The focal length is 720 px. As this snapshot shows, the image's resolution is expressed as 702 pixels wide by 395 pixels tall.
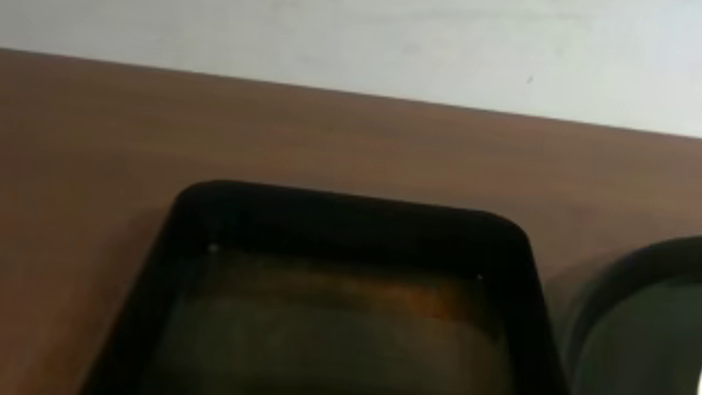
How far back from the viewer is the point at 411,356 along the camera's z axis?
34.5 cm

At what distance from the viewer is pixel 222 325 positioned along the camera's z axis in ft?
1.150

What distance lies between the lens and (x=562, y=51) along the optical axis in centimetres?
59.5

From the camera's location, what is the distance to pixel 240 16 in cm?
59.5

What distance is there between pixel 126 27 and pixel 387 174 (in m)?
0.265

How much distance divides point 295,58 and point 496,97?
17.9 centimetres

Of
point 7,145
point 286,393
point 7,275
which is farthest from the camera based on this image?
point 7,145

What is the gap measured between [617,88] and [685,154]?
0.082m

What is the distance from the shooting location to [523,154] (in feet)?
1.839

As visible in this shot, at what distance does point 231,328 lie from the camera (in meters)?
0.349

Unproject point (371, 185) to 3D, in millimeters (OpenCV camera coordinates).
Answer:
(15, -8, 492)

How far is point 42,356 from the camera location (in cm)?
32.7

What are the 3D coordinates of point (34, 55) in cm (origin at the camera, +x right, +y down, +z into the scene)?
(-26.3, -11.9, 61.3)

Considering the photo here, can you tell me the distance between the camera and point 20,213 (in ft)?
1.373

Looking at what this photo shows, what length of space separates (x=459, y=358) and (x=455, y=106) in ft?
1.065

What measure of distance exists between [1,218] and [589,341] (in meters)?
0.331

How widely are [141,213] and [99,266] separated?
2.07 inches

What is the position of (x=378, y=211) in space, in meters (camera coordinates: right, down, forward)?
(0.016, 0.008, 0.391)

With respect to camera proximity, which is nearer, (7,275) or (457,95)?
(7,275)

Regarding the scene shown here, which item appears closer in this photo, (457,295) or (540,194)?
(457,295)

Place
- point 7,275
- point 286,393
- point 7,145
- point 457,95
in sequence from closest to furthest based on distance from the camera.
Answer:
1. point 286,393
2. point 7,275
3. point 7,145
4. point 457,95

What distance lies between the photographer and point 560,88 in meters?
0.614

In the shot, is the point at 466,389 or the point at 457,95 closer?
the point at 466,389
